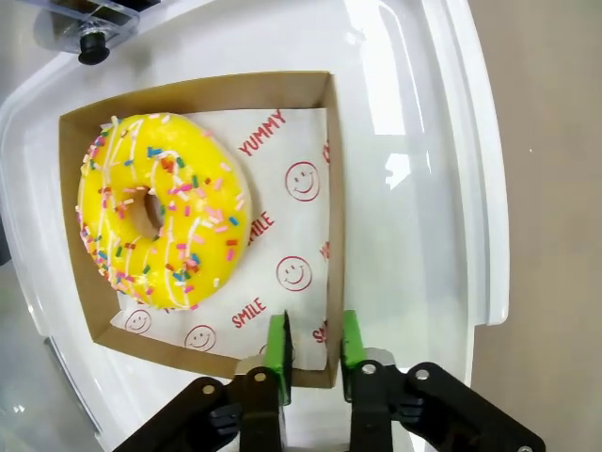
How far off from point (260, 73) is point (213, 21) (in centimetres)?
4.7

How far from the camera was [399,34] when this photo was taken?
0.12m

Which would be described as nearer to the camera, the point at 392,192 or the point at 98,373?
the point at 392,192

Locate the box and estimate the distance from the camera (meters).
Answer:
(188, 94), 0.135 meters

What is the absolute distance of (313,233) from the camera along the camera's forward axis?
0.512 feet

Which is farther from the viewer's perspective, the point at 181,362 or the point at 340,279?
the point at 181,362

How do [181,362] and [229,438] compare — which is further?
[181,362]

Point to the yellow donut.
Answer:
(159, 211)

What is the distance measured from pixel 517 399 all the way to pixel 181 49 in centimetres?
27.7

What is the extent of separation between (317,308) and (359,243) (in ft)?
0.13

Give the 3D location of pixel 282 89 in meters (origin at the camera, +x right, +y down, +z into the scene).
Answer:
(-0.007, -0.058, 0.132)

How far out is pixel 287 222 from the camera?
0.517 ft

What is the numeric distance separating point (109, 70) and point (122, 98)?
4.8cm

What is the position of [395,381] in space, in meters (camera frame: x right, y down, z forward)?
(0.031, 0.049, 0.099)

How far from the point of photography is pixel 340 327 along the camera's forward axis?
0.13m

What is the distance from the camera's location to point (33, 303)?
0.665 feet

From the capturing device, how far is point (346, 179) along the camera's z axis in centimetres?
14.8

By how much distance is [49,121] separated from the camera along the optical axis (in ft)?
0.58

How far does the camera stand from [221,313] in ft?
0.57
